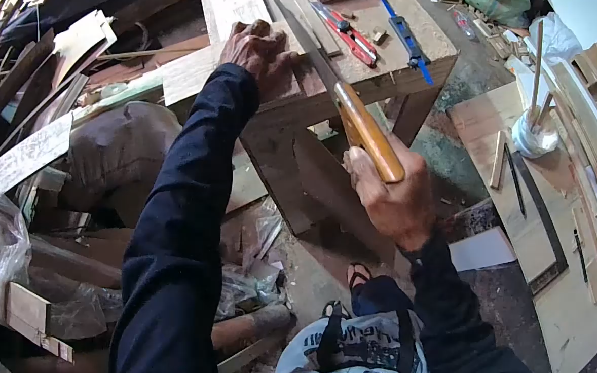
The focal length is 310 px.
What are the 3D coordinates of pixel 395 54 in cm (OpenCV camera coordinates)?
(15.6, -20.9, 45.0)

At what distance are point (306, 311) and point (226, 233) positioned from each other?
1.631ft

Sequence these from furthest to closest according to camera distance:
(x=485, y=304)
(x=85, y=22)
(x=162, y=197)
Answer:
(x=485, y=304) → (x=85, y=22) → (x=162, y=197)

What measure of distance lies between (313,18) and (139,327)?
0.51 metres

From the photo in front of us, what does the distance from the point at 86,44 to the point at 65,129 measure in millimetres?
452

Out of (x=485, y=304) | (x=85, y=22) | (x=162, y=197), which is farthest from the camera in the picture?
(x=485, y=304)

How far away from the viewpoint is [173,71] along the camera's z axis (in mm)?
446

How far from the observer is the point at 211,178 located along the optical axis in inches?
13.54

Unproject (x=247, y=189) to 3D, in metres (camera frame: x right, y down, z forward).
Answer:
(-0.233, 0.017, 1.407)

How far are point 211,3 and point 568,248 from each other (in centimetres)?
84.2

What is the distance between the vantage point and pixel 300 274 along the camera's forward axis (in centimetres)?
132.5

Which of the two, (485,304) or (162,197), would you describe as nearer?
(162,197)

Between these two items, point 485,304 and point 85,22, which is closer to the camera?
point 85,22

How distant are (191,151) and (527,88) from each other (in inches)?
24.81

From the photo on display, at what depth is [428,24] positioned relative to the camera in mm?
470

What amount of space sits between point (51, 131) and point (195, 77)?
1.478 feet

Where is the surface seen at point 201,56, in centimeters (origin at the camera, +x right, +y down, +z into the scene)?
(-15.8, -20.4, 45.2)

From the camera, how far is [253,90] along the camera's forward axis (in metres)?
0.39

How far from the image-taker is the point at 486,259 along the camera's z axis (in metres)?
0.82

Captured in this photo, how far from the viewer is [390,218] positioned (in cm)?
27.8

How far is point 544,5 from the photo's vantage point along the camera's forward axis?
1.44 m

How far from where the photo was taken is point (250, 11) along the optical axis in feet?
1.59
